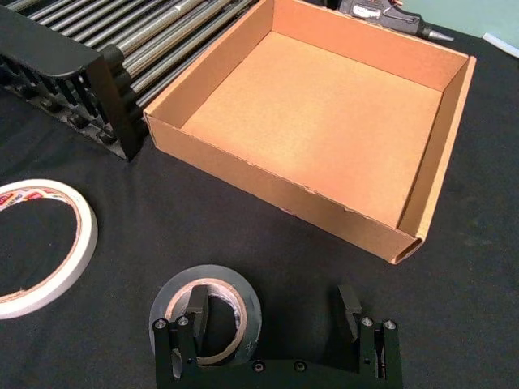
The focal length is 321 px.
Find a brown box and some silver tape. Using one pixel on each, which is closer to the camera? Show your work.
Brown box: at (308, 130), depth ≈ 27.0 cm
Silver tape: at (248, 301), depth ≈ 17.6 cm
Compare the depths: 17.6 < 27.0
Closer to the camera: silver tape
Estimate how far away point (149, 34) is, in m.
0.212
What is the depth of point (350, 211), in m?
0.190
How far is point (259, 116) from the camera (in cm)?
27.7
